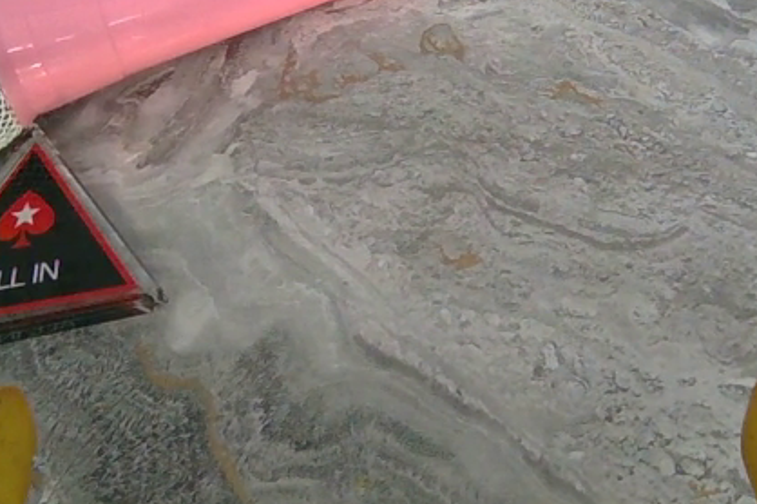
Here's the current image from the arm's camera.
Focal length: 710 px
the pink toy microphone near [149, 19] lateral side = left
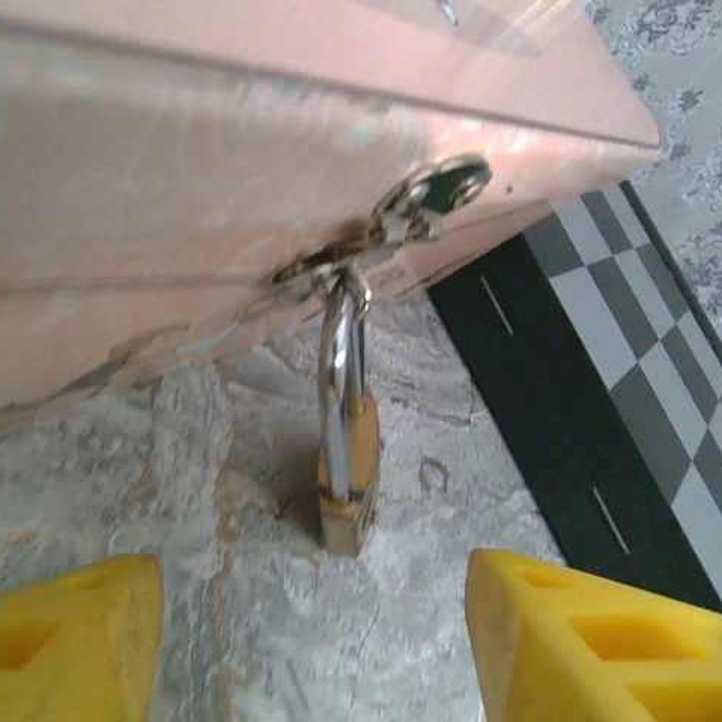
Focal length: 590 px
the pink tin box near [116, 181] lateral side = left
